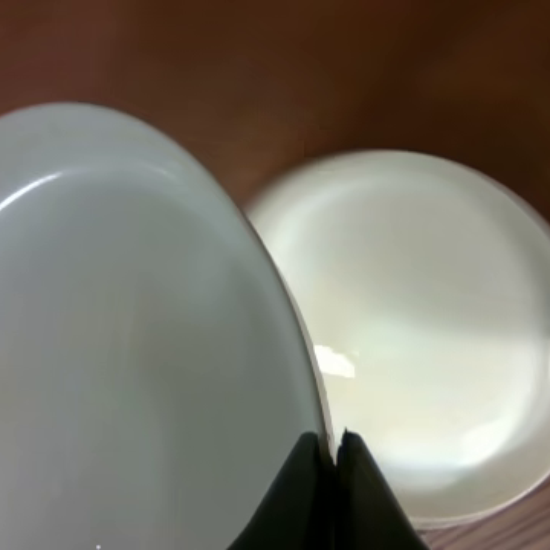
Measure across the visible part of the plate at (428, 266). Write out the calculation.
Actual size ≈ 18.5 cm
Edge pixels: (377, 151), (516, 498)
Size in the image = √((516 − 377)² + (498 − 151)²) = 374 px
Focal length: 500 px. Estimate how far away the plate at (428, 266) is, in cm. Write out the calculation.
Depth = focal length × actual size / size in the image = 500 × 18.5 / 374 = 24.7 cm
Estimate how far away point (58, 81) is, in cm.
31.5
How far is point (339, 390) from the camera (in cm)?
27.2
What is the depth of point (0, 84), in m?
0.335
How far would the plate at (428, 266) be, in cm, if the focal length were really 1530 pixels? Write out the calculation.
Depth = focal length × actual size / size in the image = 1530 × 18.5 / 374 = 75.7 cm
